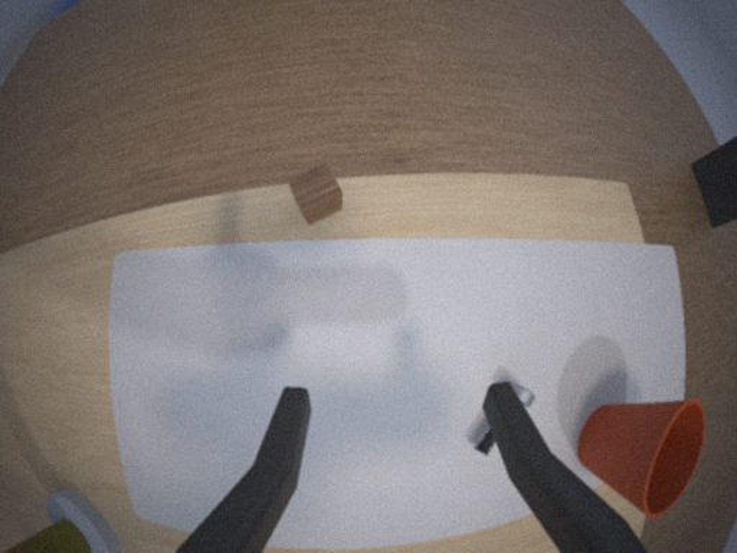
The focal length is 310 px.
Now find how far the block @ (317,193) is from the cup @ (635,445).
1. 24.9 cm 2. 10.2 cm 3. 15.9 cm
1
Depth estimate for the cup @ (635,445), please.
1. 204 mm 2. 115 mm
2
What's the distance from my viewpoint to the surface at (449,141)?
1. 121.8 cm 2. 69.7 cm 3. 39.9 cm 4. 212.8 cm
1
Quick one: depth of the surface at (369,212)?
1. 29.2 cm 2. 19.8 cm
2
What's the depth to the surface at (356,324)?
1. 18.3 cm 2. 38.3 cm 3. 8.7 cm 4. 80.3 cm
1
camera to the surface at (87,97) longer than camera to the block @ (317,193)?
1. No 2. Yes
2
